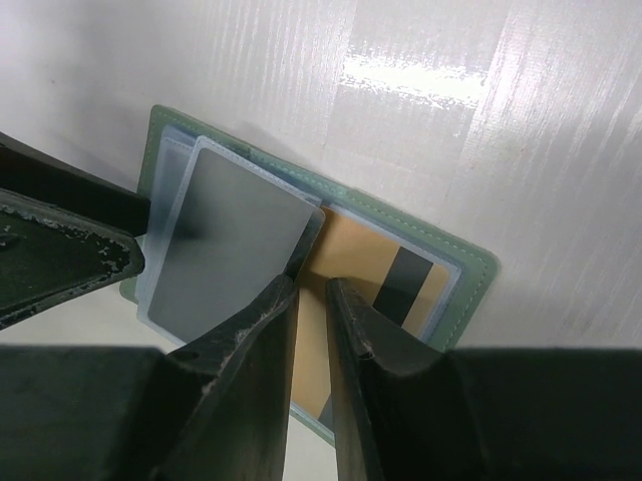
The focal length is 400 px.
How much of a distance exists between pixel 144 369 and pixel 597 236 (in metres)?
0.13

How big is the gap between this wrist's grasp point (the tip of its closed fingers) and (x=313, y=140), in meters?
0.06

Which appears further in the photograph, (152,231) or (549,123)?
(152,231)

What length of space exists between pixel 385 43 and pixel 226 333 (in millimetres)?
107

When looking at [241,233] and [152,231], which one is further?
[152,231]

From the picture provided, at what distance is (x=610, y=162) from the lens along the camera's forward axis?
0.11 meters

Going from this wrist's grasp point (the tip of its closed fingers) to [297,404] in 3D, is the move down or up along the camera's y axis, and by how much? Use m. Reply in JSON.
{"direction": "down", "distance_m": 0.055}

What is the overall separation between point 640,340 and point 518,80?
8.5cm

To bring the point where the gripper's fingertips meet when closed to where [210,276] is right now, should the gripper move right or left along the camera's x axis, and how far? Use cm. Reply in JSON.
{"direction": "left", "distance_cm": 4.6}

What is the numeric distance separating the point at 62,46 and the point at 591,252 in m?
0.25

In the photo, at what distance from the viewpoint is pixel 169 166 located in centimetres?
17.7

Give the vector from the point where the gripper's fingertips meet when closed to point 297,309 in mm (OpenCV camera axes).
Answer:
(-6, 9, 2)

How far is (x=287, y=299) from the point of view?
11.9cm

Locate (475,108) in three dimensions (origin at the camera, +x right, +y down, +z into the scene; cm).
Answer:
(5.0, -4.1, 12.4)

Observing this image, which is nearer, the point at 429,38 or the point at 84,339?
the point at 429,38

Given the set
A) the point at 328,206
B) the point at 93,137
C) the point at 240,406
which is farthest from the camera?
the point at 93,137

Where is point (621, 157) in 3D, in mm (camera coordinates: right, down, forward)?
(85, -22, 110)

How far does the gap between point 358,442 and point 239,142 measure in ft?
0.43

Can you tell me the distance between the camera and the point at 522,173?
0.398 feet

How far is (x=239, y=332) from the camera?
89 mm

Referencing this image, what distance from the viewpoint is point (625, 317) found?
0.12 meters

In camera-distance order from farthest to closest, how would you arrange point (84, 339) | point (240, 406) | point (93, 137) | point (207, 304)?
point (84, 339) → point (93, 137) → point (207, 304) → point (240, 406)

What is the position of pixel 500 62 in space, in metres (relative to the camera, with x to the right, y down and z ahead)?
(0.055, -0.053, 0.119)

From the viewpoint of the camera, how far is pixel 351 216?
0.481 ft

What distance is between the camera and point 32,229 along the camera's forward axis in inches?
4.76

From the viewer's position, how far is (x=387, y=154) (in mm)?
139
